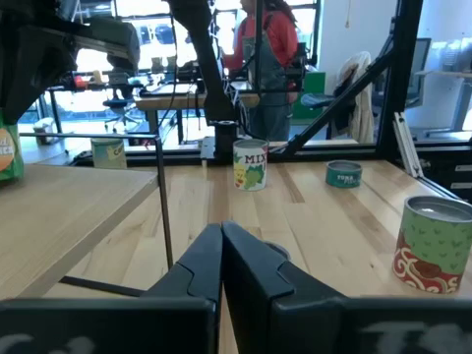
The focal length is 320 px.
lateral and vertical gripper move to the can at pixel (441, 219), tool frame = 9 inches to the right, 3 inches down
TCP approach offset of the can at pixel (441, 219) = 7 inches
